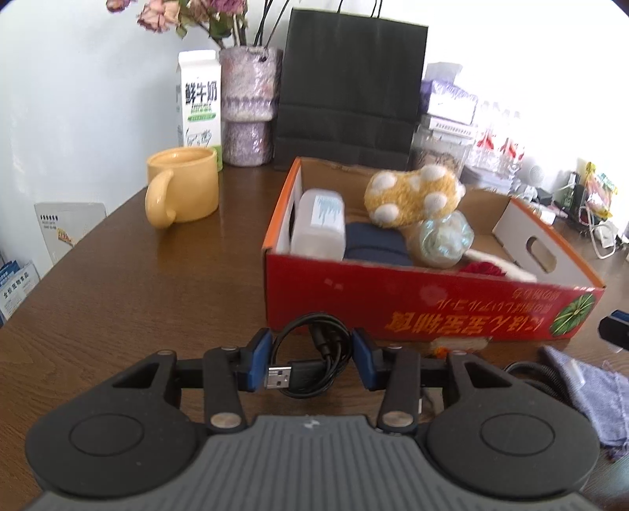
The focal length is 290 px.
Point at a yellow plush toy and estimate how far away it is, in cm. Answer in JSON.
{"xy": [398, 199], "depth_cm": 27.9}
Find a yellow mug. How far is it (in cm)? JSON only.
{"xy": [182, 192], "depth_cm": 31.8}
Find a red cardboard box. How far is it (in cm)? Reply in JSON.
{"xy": [394, 302], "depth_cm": 18.9}
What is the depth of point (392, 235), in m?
0.29
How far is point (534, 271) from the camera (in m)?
0.30
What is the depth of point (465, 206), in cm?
38.0
